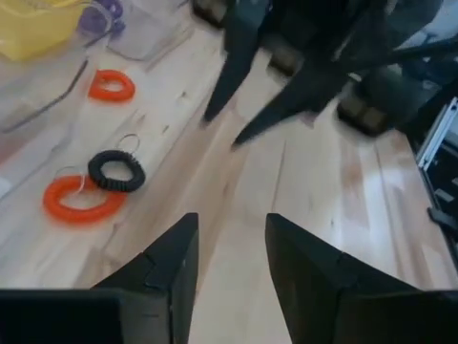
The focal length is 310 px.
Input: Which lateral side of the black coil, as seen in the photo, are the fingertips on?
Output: right
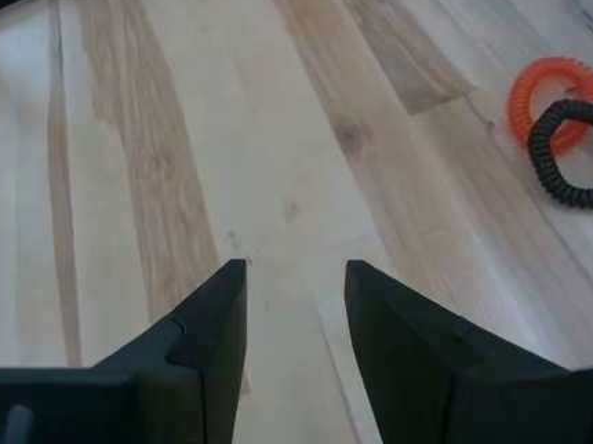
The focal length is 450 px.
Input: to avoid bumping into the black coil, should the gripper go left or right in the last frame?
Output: left
